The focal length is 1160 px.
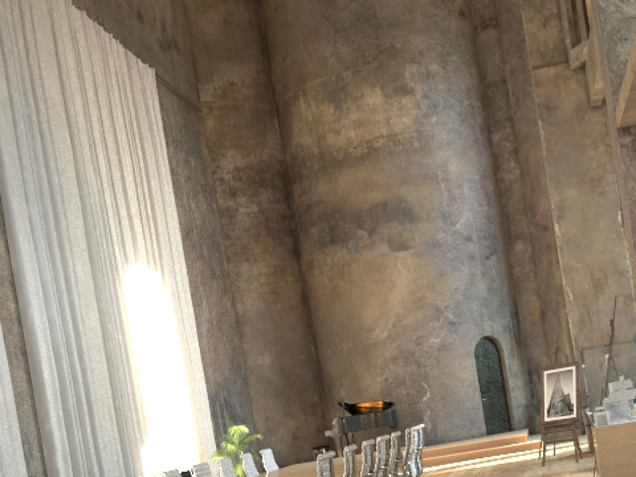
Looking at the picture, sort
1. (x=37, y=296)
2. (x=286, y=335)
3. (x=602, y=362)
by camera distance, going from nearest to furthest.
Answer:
1. (x=37, y=296)
2. (x=286, y=335)
3. (x=602, y=362)

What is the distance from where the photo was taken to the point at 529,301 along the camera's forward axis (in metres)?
28.0

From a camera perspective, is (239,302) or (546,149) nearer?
(546,149)

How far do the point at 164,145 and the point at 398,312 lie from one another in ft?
21.1

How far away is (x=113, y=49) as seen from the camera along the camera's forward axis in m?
22.1

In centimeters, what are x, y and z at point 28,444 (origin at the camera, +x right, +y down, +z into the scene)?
(-384, 270, 1541)

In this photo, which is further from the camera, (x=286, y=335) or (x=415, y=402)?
(x=286, y=335)

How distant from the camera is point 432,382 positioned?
86.3ft

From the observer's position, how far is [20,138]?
673 inches

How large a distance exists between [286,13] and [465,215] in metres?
6.25

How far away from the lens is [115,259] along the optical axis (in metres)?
19.8

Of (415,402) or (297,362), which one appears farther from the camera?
(297,362)

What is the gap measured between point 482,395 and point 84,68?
11.7 metres

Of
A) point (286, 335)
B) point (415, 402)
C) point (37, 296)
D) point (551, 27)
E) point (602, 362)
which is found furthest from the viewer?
point (602, 362)

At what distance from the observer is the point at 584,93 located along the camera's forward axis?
20.0 metres

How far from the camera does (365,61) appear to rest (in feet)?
90.2

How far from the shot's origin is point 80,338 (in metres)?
17.4

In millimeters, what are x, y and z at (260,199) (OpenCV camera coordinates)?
(-1356, -881, 28501)

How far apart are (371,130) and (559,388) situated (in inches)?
424

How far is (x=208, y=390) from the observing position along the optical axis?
2409cm

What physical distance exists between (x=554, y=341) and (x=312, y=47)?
8.76 metres

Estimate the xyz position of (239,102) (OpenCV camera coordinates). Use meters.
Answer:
(-1.83, -3.11, 28.77)

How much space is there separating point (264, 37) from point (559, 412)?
593 inches
